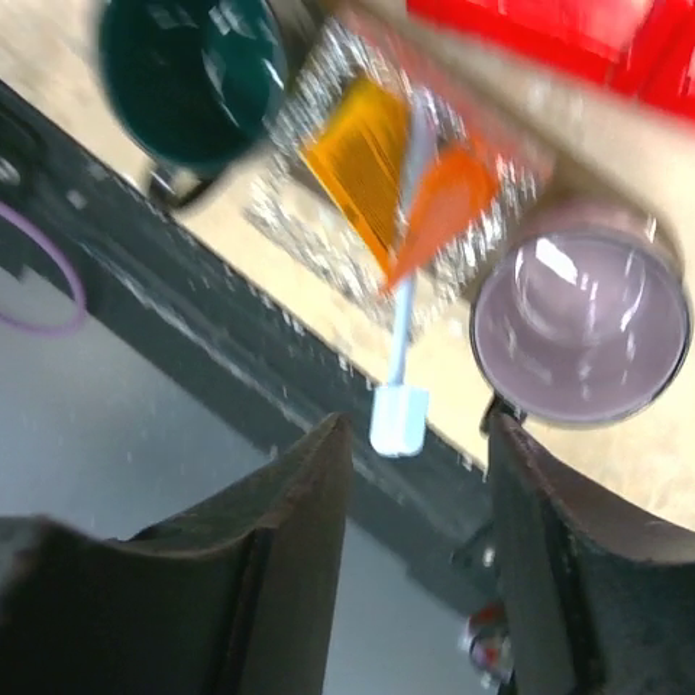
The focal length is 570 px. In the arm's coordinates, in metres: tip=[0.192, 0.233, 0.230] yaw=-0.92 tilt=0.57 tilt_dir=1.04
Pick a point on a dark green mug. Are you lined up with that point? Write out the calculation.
Dark green mug: at (197, 71)
Spot straight below the gripper: (477, 316)
Offset right in the picture ≈ -0.158 m
Offset up in the picture ≈ 0.106 m
Picture right, in the arm's axes = (cos(yaw), sin(yaw)) = (cos(-0.92), sin(-0.92)) = (0.606, -0.796)
Picture up, in the arm's axes = (-sin(yaw), cos(yaw)) = (0.796, 0.606)
Move = offset right * picture right + offset up * picture up = -0.158 * (0.606, -0.796) + 0.106 * (0.796, 0.606) = (-0.011, 0.190) m
Goal = tip + move = (0.192, 0.233) + (-0.011, 0.190) = (0.181, 0.423) m
Length of the move = sqrt((-0.011)^2 + 0.190^2) = 0.190 m
Lined up (within 0.02 m)? 0.190 >= 0.02, so no
